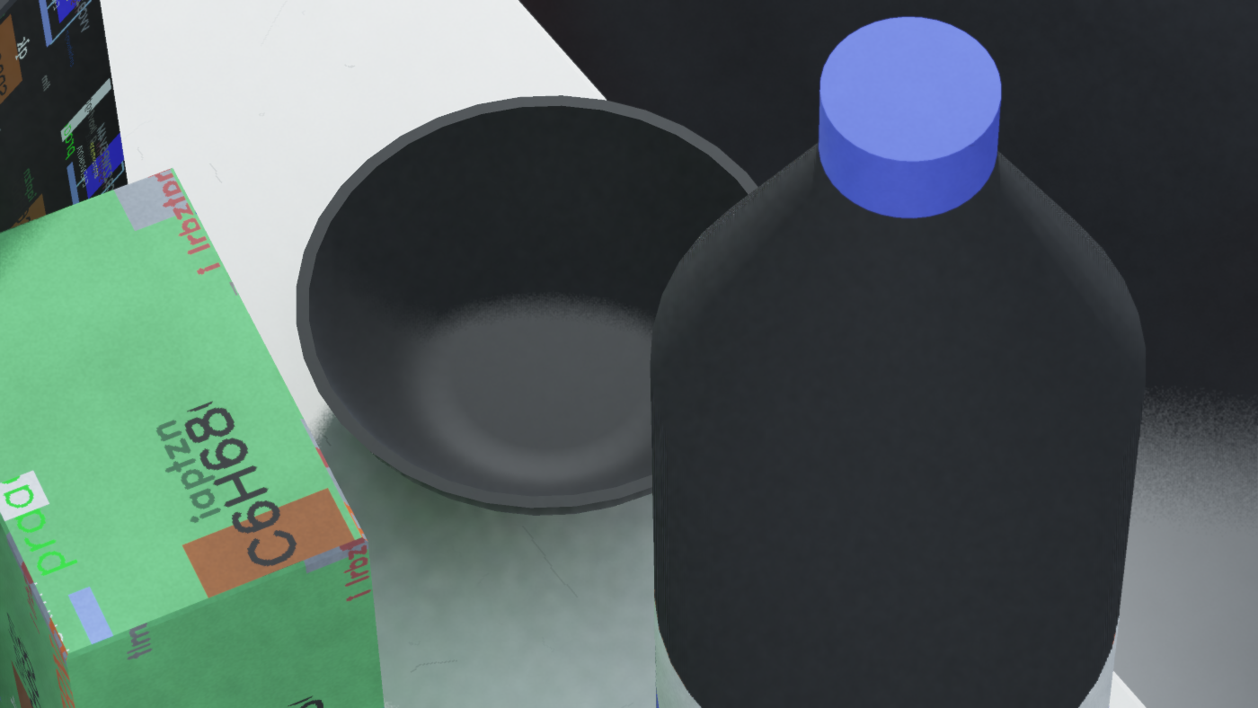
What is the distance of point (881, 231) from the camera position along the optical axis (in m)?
0.910

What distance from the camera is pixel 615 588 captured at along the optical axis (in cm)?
121.4

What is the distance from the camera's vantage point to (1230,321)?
2207mm

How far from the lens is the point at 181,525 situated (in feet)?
3.333

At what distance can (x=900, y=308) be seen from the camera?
91.9 cm

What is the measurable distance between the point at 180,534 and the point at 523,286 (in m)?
0.254

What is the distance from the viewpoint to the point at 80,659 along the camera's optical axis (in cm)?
100.2

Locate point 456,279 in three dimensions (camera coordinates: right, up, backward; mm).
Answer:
(-40, 17, -1256)

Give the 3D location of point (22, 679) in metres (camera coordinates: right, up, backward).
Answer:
(-0.120, -0.065, -1.080)

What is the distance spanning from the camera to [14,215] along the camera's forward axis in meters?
1.094

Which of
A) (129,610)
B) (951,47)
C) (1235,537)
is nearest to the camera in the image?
(951,47)

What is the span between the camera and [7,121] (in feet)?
3.516

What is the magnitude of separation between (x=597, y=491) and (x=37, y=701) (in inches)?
6.59

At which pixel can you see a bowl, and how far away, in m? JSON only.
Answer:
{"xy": [509, 296], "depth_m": 1.255}

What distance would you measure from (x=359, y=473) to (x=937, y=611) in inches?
11.85

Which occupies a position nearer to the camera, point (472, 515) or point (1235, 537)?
point (472, 515)

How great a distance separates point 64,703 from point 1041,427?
8.11 inches

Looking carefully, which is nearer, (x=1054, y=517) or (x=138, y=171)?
(x=1054, y=517)
